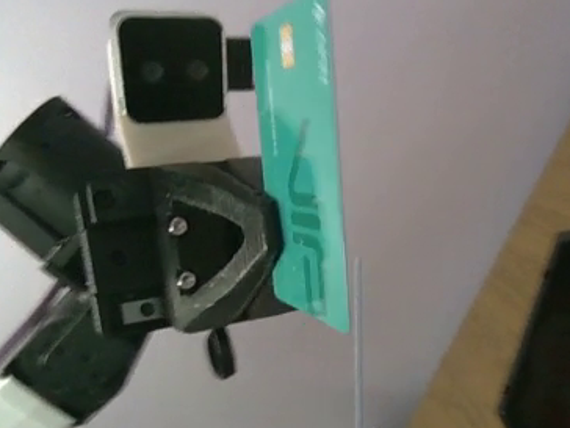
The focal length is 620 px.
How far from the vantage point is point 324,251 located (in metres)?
0.162

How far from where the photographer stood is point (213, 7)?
2.263 feet

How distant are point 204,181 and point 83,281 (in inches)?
5.90

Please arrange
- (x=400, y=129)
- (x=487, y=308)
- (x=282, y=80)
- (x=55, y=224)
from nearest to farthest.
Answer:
(x=282, y=80) → (x=55, y=224) → (x=487, y=308) → (x=400, y=129)

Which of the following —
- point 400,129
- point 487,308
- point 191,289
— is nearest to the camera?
point 191,289

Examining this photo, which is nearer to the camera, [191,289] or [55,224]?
[191,289]

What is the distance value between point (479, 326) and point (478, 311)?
26mm

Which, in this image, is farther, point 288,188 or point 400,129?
point 400,129

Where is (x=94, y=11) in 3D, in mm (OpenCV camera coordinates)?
(-196, -210, 684)

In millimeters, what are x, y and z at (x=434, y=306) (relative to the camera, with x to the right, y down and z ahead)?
(188, 116, 748)

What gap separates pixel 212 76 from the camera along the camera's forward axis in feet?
0.855

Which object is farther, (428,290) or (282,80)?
(428,290)

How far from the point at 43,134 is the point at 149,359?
485 mm

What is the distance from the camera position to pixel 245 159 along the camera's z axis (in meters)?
0.253

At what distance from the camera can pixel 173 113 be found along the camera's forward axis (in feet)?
0.853

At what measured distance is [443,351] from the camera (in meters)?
0.760

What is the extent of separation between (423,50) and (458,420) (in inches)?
16.27

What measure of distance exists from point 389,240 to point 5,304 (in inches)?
17.74

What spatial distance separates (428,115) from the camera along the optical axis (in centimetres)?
71.5

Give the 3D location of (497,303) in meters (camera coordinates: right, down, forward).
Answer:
(0.231, 0.097, 0.641)

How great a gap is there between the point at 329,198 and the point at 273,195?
4.1cm

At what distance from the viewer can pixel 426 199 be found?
0.730 m

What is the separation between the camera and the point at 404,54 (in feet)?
2.314
